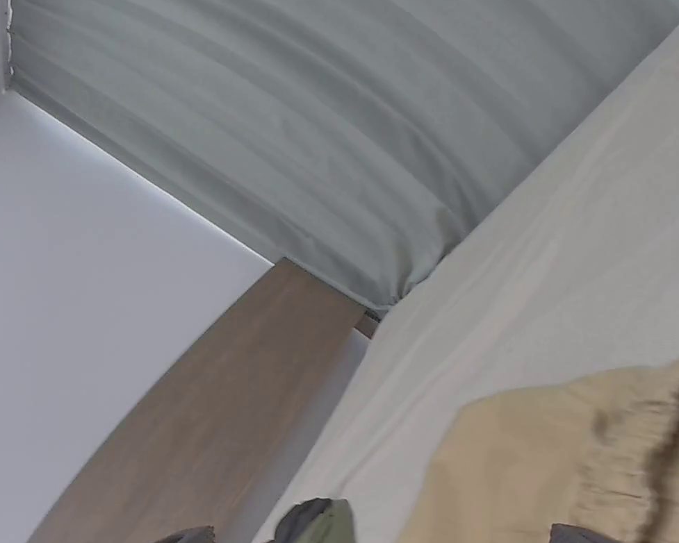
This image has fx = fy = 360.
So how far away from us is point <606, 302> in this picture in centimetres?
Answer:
24.6 cm.
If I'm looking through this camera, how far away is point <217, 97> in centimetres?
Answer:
121.5 cm.
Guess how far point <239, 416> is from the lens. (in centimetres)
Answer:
97.4 cm.
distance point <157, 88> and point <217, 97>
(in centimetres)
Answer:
29.6 cm.
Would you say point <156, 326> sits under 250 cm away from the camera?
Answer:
Yes.
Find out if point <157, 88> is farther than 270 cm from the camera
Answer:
No.
